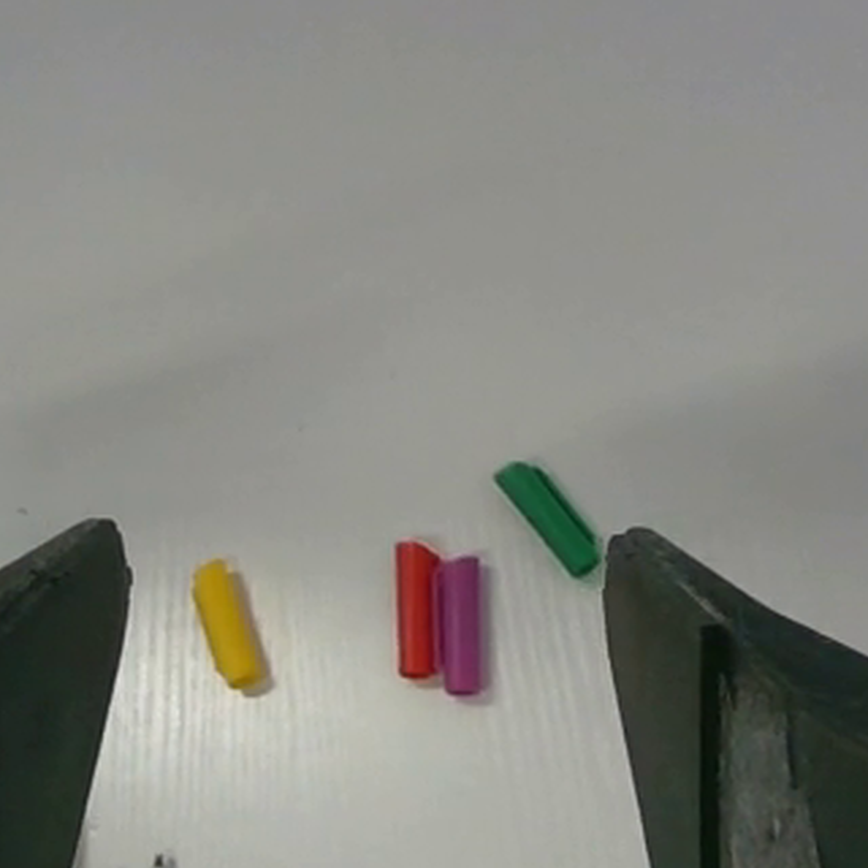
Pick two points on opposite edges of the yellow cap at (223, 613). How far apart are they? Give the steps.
Actual size ≈ 4.2 cm
Edges: (207, 565), (248, 686)
Apparent size = sqrt((248 - 207)^2 + (686 - 565)^2) = 128 px
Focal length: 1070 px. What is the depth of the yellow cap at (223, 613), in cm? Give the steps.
Depth = focal length * actual size / apparent size = 1070 * 4.2 / 128 = 35.1 cm
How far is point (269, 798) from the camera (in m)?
0.319
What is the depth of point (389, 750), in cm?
31.7
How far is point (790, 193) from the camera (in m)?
0.364
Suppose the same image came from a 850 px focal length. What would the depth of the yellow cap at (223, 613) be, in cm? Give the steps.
Depth = focal length * actual size / apparent size = 850 * 4.2 / 128 = 27.9 cm
